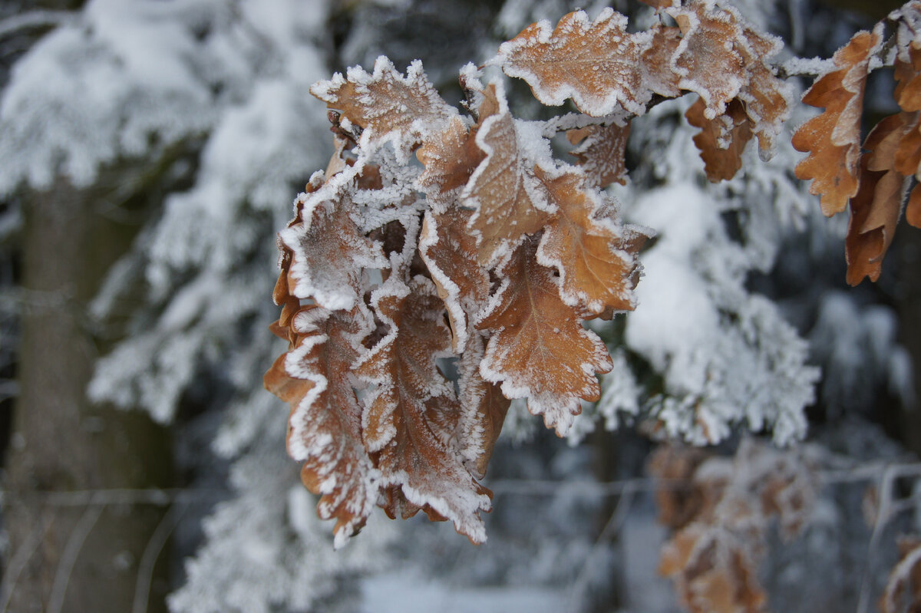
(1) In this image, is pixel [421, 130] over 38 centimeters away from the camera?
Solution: No
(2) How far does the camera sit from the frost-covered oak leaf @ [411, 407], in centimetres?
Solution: Roughly 24.9 centimeters
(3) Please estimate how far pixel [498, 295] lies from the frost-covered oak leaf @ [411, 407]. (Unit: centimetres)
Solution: Roughly 5.5 centimeters
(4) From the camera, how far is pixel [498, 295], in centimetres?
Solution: Roughly 24.4 centimeters
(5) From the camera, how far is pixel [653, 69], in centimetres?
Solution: Roughly 26.4 centimeters
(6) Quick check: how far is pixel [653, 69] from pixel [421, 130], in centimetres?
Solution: Roughly 10.1 centimeters
